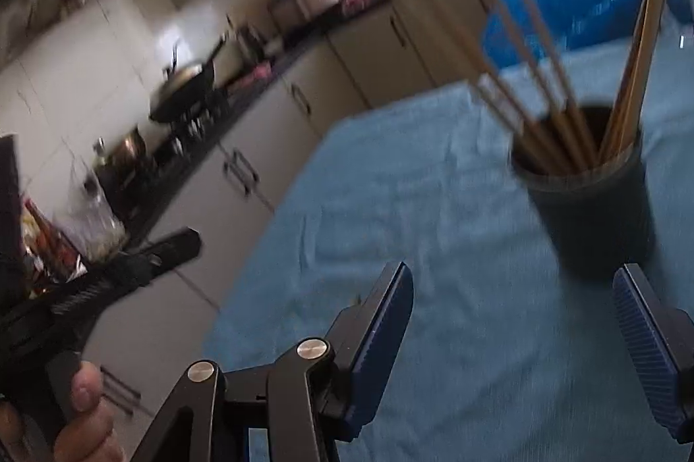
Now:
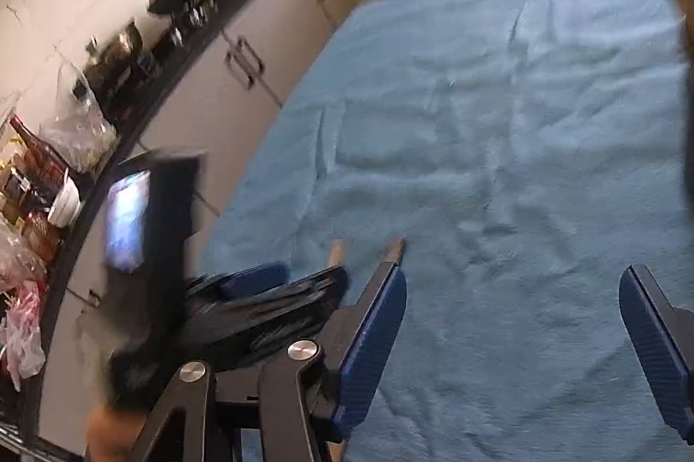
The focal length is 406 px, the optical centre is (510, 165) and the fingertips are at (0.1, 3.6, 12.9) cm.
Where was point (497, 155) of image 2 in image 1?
[426, 247]
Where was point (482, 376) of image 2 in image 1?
[409, 402]
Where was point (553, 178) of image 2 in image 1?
[465, 260]
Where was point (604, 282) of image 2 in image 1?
[497, 331]
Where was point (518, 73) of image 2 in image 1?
[447, 181]
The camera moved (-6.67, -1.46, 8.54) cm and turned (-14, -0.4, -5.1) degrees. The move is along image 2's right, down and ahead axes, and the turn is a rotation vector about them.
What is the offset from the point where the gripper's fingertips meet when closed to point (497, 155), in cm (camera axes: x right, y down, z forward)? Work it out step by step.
In image 1: (426, 247)
Lens distortion: small
Corrected for the turn = (426, 247) rotated by (14, 0.4, 5.1) degrees = (428, 139)
Parallax in x = 428 - 497 = -69 px
Pixels from centre = 428 - 510 = -82 px
Depth = (focal length × move right - pixels from centre × move ahead) / parallax = (406 × (-6.67) - (-82) × 8.54) / (-69) = (-2708.02 - (-700.28)) / (-69) = -2007.74 / (-69) = 29.1 cm
Right of the camera = (x - centre x) × depth / focal length = (497 - 510) × 29.1 / 406 = -0.9 cm
Down from the camera = (y - centre y) × depth / focal length = (155 - 165) × 29.1 / 406 = -0.7 cm
From the fingertips = (right, down, depth) - fingertips = (-0.9, -0.7, 29.1) - (0.1, 3.6, 12.9) = (-1.0, -4.3, 16.2) cm
If I closed now, would that point be between the fingertips? no
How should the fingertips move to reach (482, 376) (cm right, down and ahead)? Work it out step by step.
In image 1: (409, 402)
Lens distortion: too large to triangulate
Depth by eye ≈ 19.1 cm
Right of the camera ≈ -1.5 cm
Down from the camera ≈ 11.1 cm
From the fingertips = (right, down, depth) - fingertips = (-1.5, 11.1, 19.1) - (0.1, 3.6, 12.9) = (-1.6, 7.5, 6.2) cm
If I closed now, would that point be between the fingertips? no
